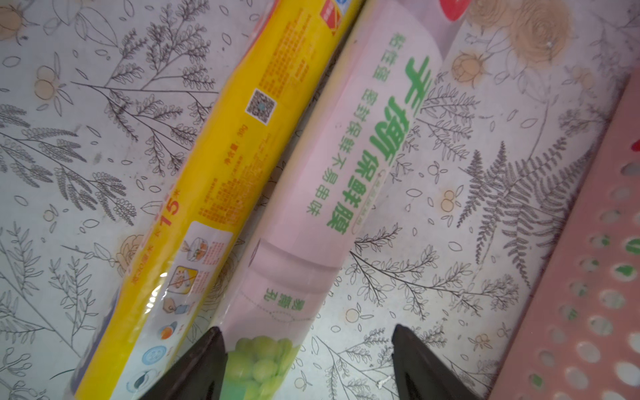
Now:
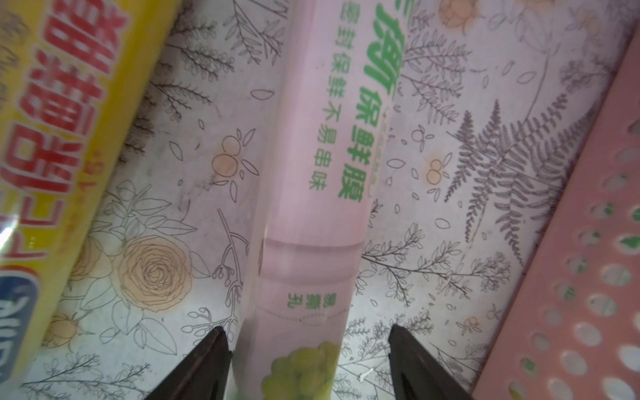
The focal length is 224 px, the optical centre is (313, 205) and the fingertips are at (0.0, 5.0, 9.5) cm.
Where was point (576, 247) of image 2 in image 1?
[577, 272]
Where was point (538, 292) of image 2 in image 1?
[544, 313]
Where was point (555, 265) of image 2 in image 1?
[559, 288]
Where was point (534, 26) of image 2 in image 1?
[534, 81]
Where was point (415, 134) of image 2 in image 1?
[431, 168]
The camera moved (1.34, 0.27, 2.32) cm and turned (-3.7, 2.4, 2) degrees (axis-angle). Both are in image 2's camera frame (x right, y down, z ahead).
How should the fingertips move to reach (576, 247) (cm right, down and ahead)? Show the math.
In image 1: (577, 272)
Lens distortion: small
With the camera's turn undone = (577, 272) rotated by (3.7, -2.4, -2) degrees = (554, 245)
Disparity in x = 554 − 576 = -22 px
Pixels from centre = 554 − 313 = 241 px
Depth = (focal length × move right − pixels from centre × move ahead) / disparity = (224 × 1.34 − 241 × 2.32) / (-22) = (300.16 − 559.12) / (-22) = -258.96 / (-22) = 11.8 cm
Right of the camera ≈ 13.9 cm
Down from the camera ≈ 2.0 cm
Offset = (right, down, depth) − fingertips = (13.9, 2.0, 11.8) − (0.0, 5.0, 9.5) = (13.9, -3.0, 2.3) cm
Between the fingers? no
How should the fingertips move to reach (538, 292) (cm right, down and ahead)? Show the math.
In image 1: (544, 313)
Lens distortion: small
With the camera's turn undone = (544, 313) rotated by (3.7, -2.4, -2) degrees = (523, 284)
Disparity in x = 523 − 538 = -15 px
Pixels from centre = 523 − 313 = 210 px
Depth = (focal length × move right − pixels from centre × move ahead) / disparity = (224 × 1.34 − 210 × 2.32) / (-15) = (300.16 − 487.2) / (-15) = -187.04 / (-15) = 12.5 cm
Right of the camera ≈ 12.6 cm
Down from the camera ≈ 4.5 cm
Offset = (right, down, depth) − fingertips = (12.6, 4.5, 12.5) − (0.0, 5.0, 9.5) = (12.6, -0.5, 3.0) cm
Between the fingers? no
